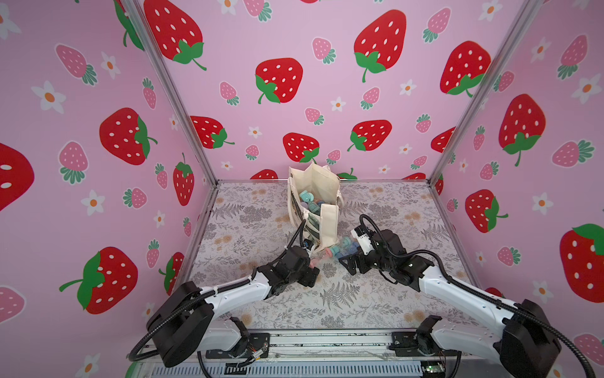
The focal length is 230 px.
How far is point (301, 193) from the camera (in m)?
0.96
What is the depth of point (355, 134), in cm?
106.5
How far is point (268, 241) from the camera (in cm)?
101.0
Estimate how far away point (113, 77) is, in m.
0.65
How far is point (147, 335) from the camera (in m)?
0.37
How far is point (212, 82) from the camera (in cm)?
88.2
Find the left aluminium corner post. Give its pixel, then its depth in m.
(162, 68), 0.809 m
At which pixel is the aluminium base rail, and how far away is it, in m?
(293, 354), 0.743 m
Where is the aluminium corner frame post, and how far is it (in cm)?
(488, 82), 85.4 cm
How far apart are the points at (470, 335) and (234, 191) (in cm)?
108.9
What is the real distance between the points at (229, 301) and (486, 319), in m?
0.52
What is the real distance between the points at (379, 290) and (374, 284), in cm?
2.8
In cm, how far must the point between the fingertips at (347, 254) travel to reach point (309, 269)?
15.3
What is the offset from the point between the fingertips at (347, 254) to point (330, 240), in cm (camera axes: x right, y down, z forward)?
-4.9, -2.5, 16.2
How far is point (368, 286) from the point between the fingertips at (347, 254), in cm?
17.4
